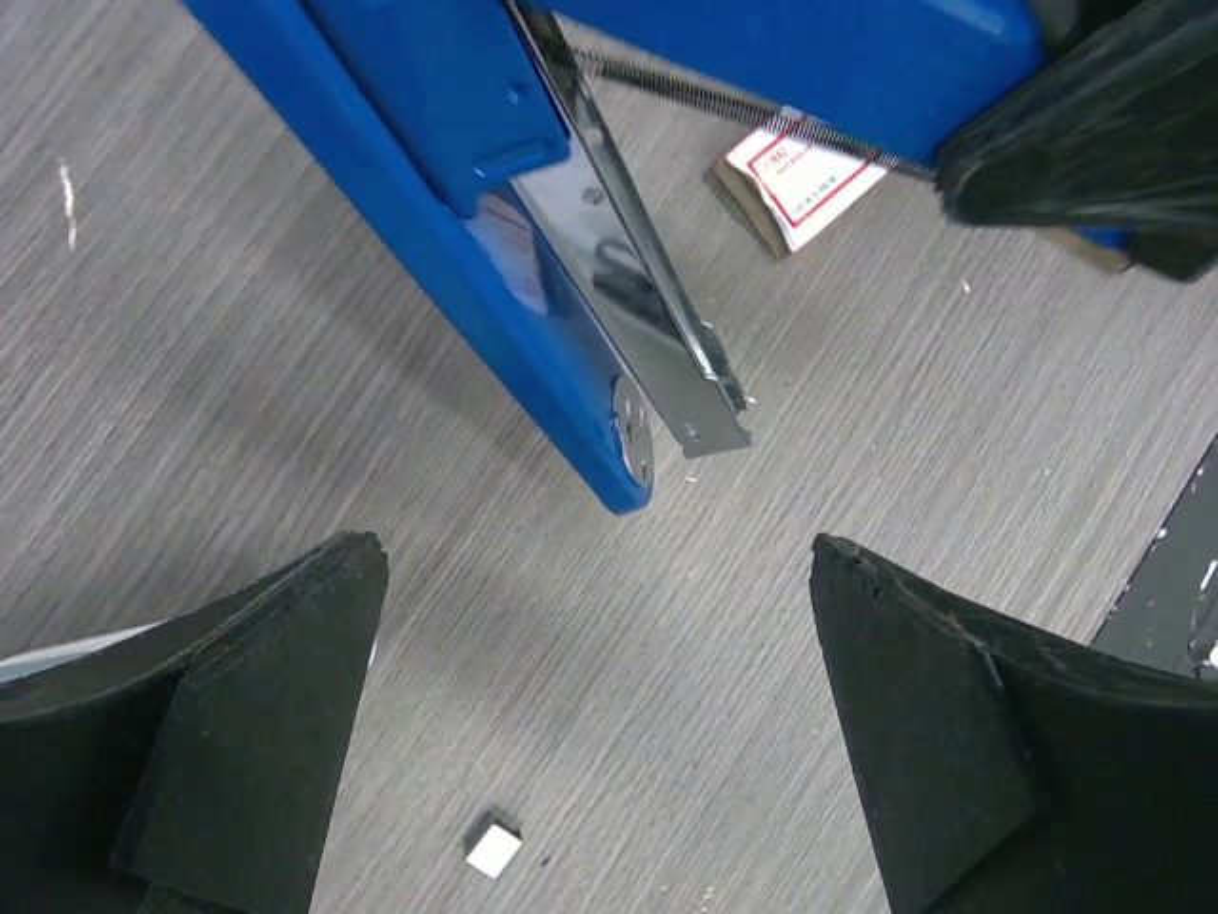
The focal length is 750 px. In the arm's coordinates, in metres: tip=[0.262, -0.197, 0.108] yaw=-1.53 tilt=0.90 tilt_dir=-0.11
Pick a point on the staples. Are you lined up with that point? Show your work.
Staples: pixel (491, 846)
Where the gripper would land if it went straight down: (542, 519)
Error right in the picture ≈ -0.017 m
Error up in the picture ≈ -0.103 m
Picture right, in the arm's axes = (cos(yaw), sin(yaw)) = (cos(-1.53), sin(-1.53)) = (0.041, -0.999)
Picture up, in the arm's axes = (-sin(yaw), cos(yaw)) = (0.999, 0.041)
Move = error right · picture right + error up · picture up = -0.017 · (0.041, -0.999) + (-0.103) · (0.999, 0.041) = (-0.104, 0.013) m
New position = tip + move = (0.262, -0.197) + (-0.104, 0.013) = (0.158, -0.184) m
Length of the move = √((-0.104)² + 0.013²) = 0.105 m
Lined up (within 0.02 m)? 0.105 ≥ 0.02, so no
